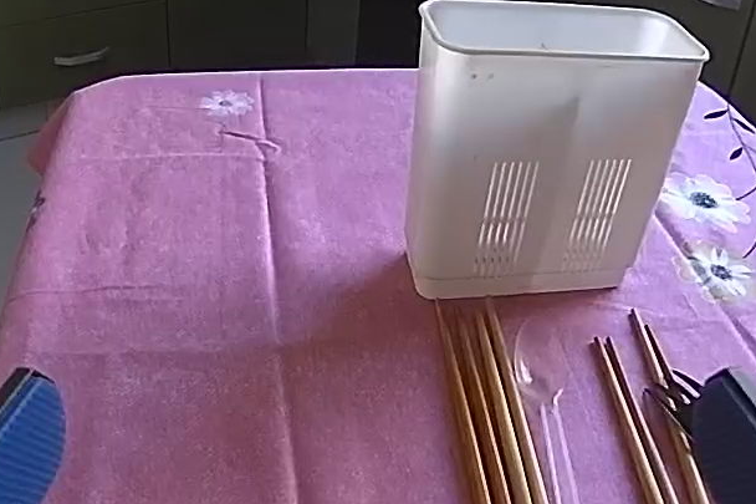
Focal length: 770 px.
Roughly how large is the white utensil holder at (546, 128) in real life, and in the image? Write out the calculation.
Physical size ~ 16.1 cm
Opposite edges: (545, 290), (565, 4)
Size in pixels = sqrt((565 - 545)**2 + (290 - 4)**2) = 287 px
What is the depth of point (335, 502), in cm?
31.4
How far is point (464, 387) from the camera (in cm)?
37.2
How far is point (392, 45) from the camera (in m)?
1.77
